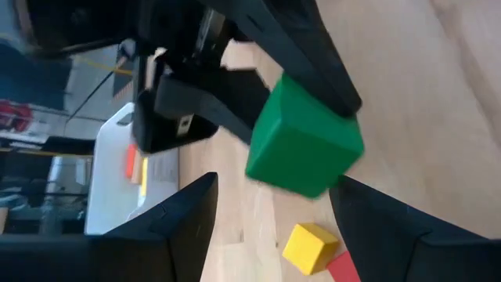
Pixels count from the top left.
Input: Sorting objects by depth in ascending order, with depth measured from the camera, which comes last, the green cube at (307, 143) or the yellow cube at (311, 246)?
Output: the yellow cube
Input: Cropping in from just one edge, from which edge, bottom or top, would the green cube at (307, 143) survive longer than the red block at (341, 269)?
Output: bottom
